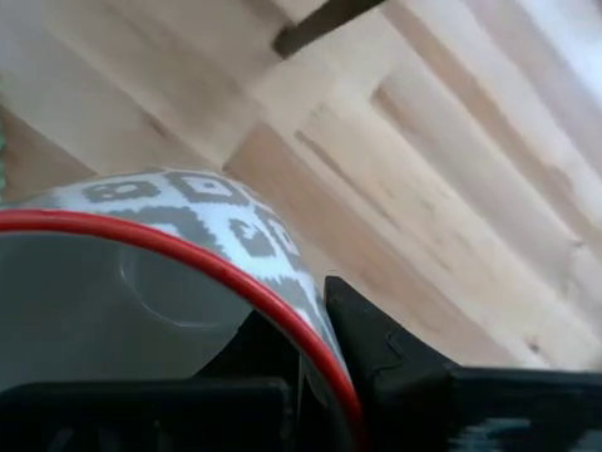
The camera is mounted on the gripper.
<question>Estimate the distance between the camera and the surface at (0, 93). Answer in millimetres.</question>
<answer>192</answer>
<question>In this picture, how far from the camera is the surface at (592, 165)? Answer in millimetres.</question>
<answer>325</answer>
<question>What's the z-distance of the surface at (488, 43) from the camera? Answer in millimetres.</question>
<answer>276</answer>
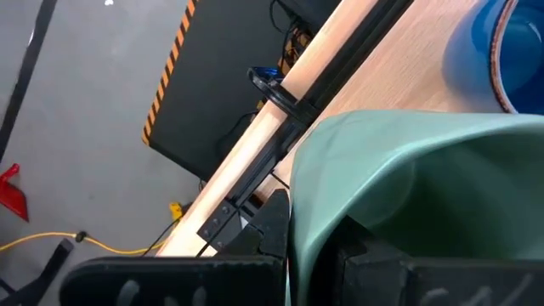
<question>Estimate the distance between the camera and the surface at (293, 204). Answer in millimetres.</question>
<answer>91</answer>
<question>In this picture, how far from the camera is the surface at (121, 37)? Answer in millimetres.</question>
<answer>1243</answer>
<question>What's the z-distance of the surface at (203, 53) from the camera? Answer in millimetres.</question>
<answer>1133</answer>
